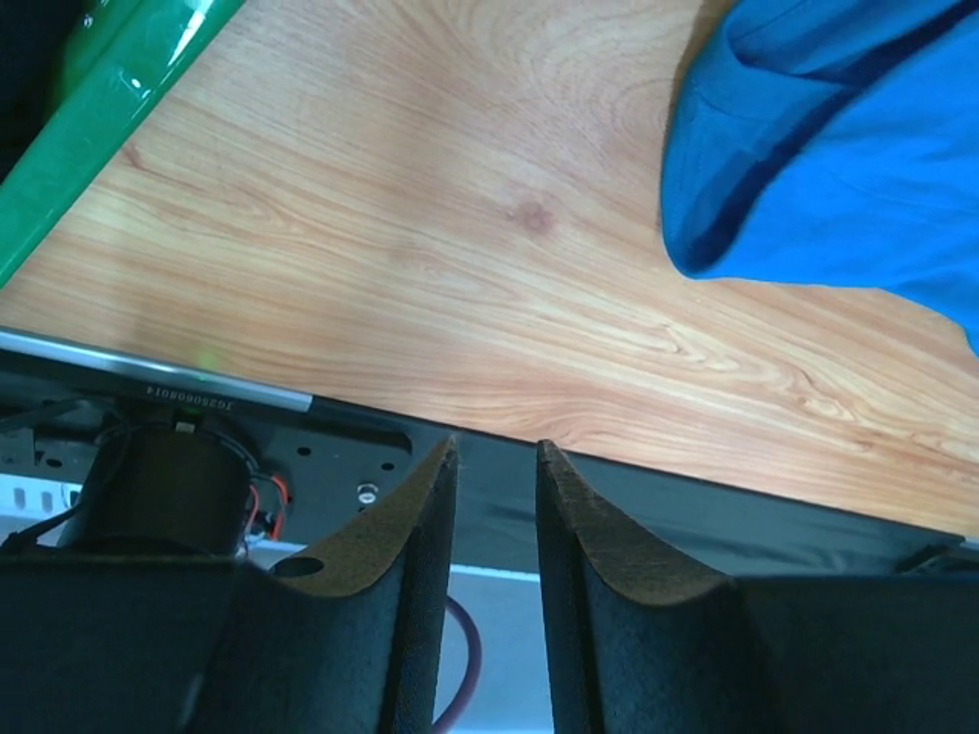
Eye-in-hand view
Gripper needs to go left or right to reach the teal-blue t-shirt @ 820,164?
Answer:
right
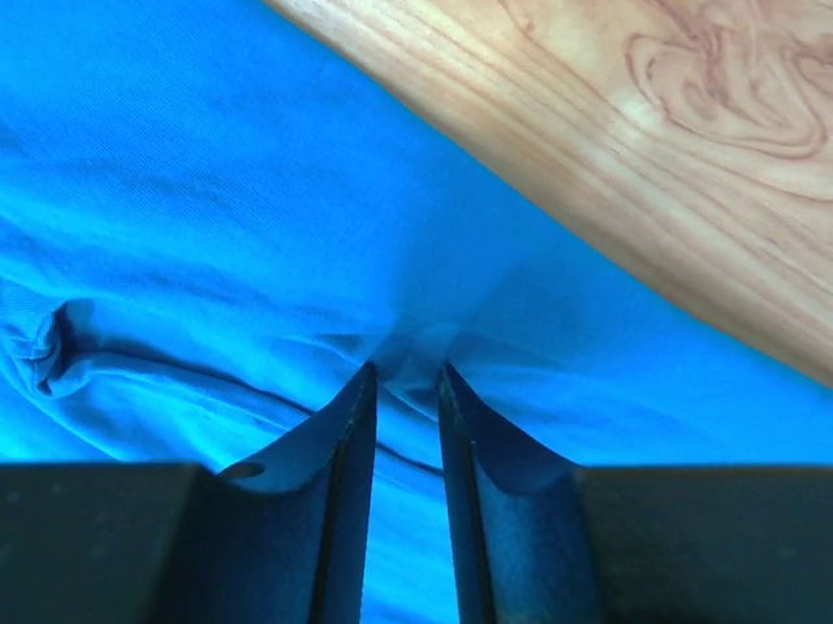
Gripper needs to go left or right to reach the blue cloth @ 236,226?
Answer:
left
